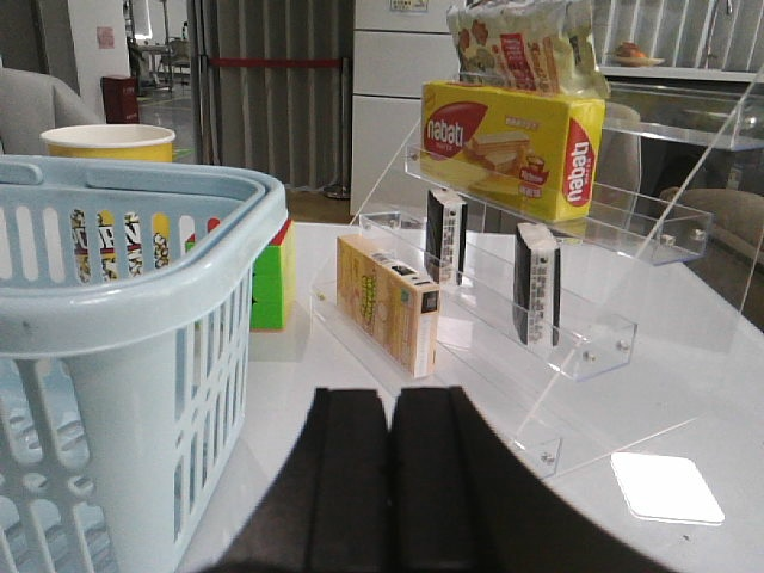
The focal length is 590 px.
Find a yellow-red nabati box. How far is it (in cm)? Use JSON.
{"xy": [513, 145], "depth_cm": 47.9}
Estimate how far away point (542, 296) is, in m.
0.399
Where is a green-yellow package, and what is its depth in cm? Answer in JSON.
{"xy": [272, 281], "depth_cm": 56.3}
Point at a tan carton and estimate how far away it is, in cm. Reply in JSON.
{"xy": [389, 305], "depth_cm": 51.4}
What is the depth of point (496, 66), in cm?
53.7
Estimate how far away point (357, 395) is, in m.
0.111
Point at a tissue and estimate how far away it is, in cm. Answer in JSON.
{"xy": [537, 285], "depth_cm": 39.8}
